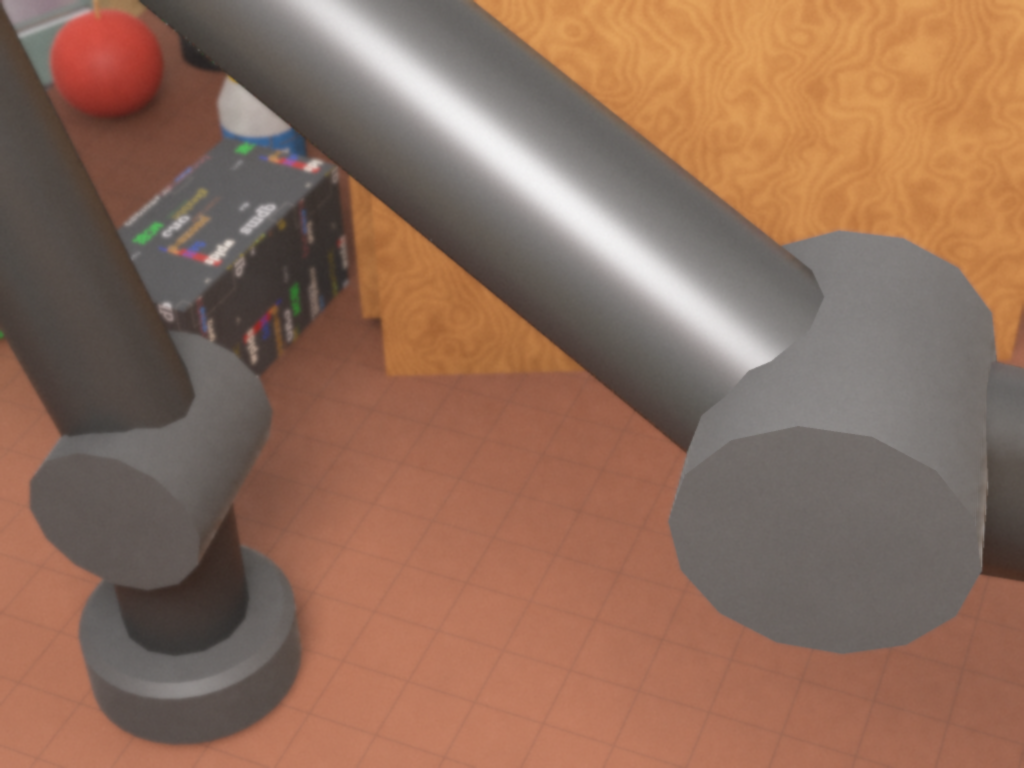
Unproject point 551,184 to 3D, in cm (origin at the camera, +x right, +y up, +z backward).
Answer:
(0.8, 4.2, -36.5)

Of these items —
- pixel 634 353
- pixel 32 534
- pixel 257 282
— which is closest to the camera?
pixel 634 353

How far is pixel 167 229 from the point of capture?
80.3 cm

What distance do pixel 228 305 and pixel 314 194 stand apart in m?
0.079

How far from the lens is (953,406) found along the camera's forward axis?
13.84 inches

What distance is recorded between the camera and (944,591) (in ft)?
1.156

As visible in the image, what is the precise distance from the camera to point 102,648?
653 millimetres

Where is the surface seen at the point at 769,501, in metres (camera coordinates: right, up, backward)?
(0.052, -0.024, -0.349)

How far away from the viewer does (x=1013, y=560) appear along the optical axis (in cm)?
38.2

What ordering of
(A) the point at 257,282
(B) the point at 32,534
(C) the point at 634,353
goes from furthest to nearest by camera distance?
(A) the point at 257,282, (B) the point at 32,534, (C) the point at 634,353

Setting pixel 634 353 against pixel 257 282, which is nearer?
pixel 634 353

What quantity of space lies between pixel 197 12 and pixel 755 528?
168 millimetres

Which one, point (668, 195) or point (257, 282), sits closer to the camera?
point (668, 195)

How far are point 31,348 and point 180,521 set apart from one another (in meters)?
0.076

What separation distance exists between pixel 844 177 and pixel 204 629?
0.342 meters

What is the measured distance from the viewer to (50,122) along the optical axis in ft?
1.766

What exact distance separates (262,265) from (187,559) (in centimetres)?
24.0

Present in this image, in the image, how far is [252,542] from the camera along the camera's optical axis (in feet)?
2.443

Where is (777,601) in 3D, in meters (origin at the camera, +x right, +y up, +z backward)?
(0.057, -0.046, -0.367)

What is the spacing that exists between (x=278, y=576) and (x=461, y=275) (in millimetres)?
183

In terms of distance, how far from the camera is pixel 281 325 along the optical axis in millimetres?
836

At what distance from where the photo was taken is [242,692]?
0.648 metres

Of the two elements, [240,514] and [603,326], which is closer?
[603,326]
